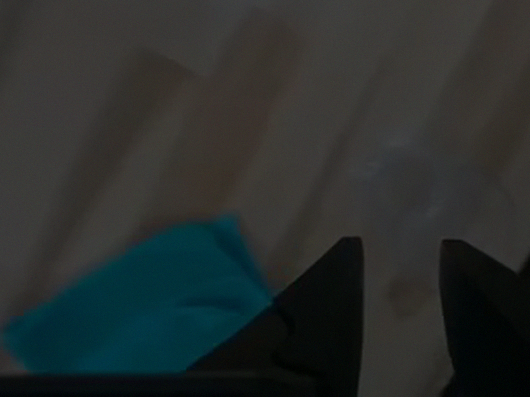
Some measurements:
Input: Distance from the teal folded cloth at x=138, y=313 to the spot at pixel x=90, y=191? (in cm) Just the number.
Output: 8.0
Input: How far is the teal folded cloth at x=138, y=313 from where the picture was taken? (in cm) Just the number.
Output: 35.5
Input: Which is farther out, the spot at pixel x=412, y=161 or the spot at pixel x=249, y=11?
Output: spot at pixel x=412, y=161
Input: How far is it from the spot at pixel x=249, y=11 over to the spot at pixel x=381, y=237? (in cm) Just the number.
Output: 17.7
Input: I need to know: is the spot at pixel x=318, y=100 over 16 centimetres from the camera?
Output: Yes
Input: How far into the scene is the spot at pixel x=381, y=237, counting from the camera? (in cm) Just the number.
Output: 38.2
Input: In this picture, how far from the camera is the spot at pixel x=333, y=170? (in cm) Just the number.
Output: 35.6
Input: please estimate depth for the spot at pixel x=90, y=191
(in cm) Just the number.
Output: 33.5
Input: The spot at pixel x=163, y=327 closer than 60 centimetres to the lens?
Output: Yes
